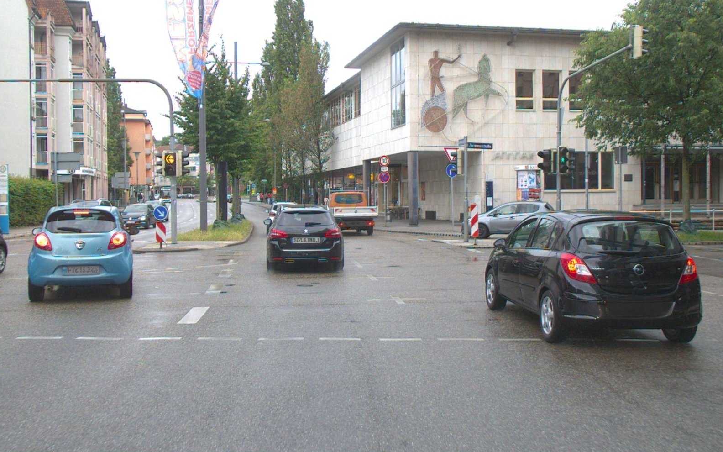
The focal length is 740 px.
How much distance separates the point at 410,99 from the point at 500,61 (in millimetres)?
5459

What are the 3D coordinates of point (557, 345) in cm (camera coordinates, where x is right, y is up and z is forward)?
(219, -127, 831)

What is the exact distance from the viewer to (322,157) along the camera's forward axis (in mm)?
69735

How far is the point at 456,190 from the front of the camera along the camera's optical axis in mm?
43390

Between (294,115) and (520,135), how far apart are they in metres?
28.1

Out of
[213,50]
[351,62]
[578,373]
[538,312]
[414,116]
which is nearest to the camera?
[578,373]

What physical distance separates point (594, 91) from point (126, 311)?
19885 mm

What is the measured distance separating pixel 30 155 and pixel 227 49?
1253 inches

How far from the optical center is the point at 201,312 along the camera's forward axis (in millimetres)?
10770

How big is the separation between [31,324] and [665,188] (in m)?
41.1

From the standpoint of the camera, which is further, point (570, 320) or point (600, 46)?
point (600, 46)

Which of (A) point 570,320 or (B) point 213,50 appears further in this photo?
(B) point 213,50

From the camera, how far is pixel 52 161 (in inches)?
2030

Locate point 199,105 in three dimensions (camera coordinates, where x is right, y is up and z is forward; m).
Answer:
(-6.49, 4.60, 29.28)

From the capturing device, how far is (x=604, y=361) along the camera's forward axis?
25.0ft

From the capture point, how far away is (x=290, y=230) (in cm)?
1582

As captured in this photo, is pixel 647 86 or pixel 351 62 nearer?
pixel 647 86

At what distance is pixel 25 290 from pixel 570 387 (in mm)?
10588

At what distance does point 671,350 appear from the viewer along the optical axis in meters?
8.13

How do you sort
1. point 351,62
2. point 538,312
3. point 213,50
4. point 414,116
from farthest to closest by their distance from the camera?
point 351,62
point 414,116
point 213,50
point 538,312

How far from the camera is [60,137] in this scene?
6314 cm

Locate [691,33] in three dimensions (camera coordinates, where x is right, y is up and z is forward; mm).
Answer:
(11382, 6320, 25483)

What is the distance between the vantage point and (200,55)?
28.8 m
